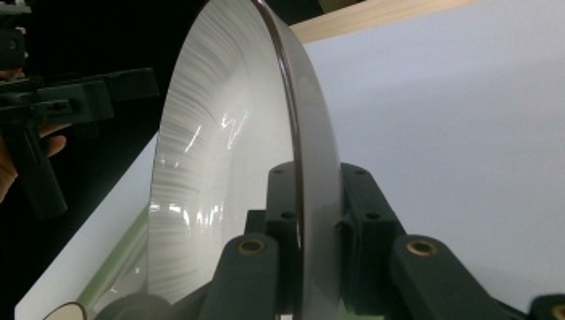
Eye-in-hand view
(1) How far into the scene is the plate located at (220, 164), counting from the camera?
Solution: about 19.8 centimeters
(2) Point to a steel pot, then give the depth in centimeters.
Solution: no steel pot visible
